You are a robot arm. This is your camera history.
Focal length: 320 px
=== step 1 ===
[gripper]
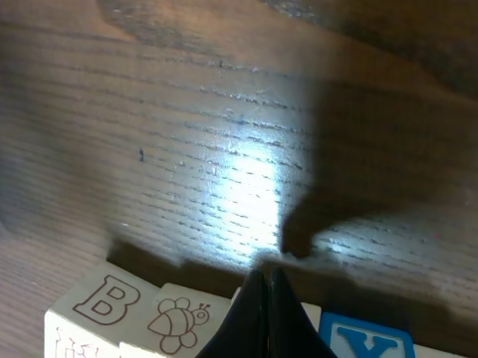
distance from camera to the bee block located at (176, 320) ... 11.5 centimetres.
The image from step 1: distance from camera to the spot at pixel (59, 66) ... 10.9 centimetres.
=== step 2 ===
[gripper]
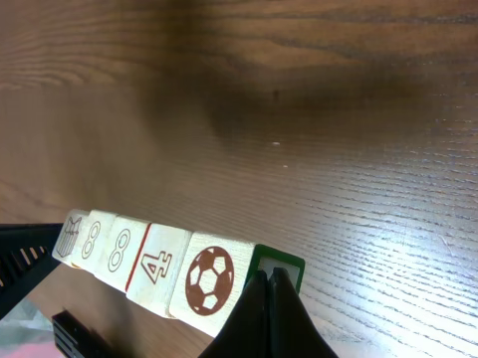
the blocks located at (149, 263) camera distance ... 14.1 centimetres.
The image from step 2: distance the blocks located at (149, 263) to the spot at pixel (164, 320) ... 26.8 centimetres.
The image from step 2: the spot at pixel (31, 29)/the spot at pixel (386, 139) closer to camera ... The spot at pixel (386, 139).
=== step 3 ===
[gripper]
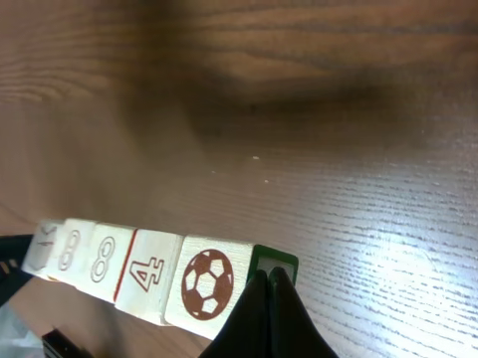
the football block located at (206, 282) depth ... 11.5 centimetres.
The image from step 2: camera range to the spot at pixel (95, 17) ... 36.4 centimetres.
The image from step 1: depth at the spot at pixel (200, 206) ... 11.0 centimetres.
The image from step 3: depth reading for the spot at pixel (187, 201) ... 28.1 centimetres.
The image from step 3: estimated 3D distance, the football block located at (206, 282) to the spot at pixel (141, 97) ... 22.8 centimetres.
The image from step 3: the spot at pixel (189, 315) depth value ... 11.5 centimetres.
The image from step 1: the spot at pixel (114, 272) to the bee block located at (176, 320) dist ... 3.6 centimetres.
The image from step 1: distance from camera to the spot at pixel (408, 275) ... 9.4 centimetres.
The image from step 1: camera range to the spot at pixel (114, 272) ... 13.3 centimetres.
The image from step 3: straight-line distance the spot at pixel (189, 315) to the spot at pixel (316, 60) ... 15.0 centimetres.
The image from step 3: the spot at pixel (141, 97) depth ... 29.8 centimetres.
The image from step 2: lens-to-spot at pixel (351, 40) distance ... 18.3 centimetres.
